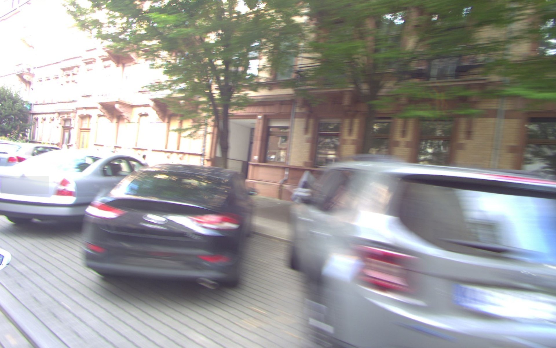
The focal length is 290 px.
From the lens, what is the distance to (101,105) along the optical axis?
20.4 meters

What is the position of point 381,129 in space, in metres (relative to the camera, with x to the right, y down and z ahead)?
(4.72, -2.32, 13.17)

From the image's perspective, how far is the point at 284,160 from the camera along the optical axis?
1617 centimetres

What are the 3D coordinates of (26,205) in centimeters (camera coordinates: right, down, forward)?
(-394, 35, 446)

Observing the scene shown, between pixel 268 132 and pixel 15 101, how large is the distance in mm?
28124

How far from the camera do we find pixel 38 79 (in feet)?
94.9

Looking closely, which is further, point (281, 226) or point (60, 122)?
point (60, 122)

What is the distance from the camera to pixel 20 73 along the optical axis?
94.9ft

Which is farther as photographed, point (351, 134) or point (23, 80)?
point (23, 80)

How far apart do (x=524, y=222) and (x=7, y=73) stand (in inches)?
1935

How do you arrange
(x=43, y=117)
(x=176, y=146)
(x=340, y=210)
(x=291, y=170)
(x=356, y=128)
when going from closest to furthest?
(x=340, y=210) < (x=356, y=128) < (x=291, y=170) < (x=176, y=146) < (x=43, y=117)

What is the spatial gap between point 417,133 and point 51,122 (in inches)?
1242

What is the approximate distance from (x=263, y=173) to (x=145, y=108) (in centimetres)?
1068

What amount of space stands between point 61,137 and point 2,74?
65.1ft

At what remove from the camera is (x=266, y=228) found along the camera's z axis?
7018 mm

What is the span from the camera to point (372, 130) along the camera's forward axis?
7590 mm

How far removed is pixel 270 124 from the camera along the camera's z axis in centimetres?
1392

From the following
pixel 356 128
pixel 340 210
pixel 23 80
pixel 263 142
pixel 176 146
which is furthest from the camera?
pixel 23 80

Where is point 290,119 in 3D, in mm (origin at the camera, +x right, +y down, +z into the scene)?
(535, -2793, 13322)

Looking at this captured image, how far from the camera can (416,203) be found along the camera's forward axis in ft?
5.30

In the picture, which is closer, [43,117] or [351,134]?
[351,134]

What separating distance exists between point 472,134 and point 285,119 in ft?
24.5

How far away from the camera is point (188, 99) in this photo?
365 inches
